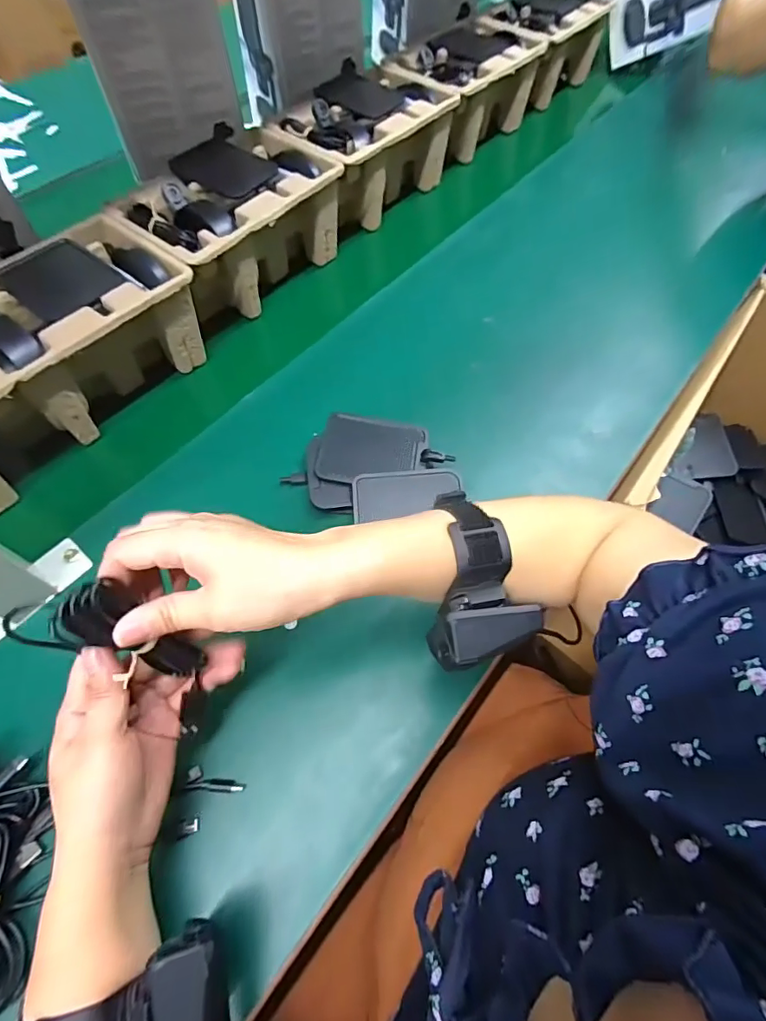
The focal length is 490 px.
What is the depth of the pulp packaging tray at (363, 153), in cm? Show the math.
Opposite edges: (339, 187), (459, 96)
Actual span ≈ 20.1 cm
Span in pixels = sqrt((459 - 339)^2 + (187 - 96)^2) = 151 px
Distance = focal length * actual span / span in pixels = 490 * 20.1 / 151 = 65.2 cm
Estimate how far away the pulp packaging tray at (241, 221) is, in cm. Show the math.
Opposite edges: (194, 281), (344, 168)
Actual span ≈ 21.4 cm
Span in pixels = sqrt((344 - 194)^2 + (281 - 168)^2) = 188 px
Distance = focal length * actual span / span in pixels = 490 * 21.4 / 188 = 55.8 cm
